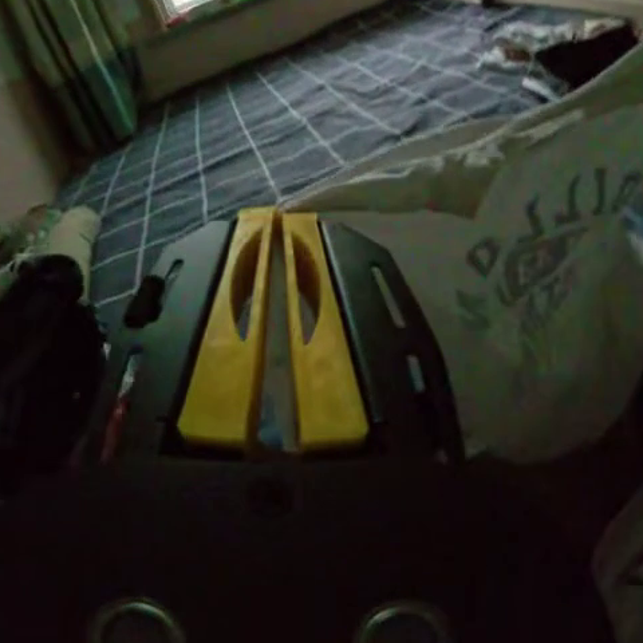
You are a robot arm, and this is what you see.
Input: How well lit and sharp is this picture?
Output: It is dim and rather soft, with the lower part nearly black.
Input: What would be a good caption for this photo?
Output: A gripper with yellow fingers points toward a dark checked bedspread in a dim room.
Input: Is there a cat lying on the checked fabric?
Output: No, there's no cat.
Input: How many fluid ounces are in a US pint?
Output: There are 16 US fluid ounces in a US pint.
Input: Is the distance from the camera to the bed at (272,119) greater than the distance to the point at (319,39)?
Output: No.
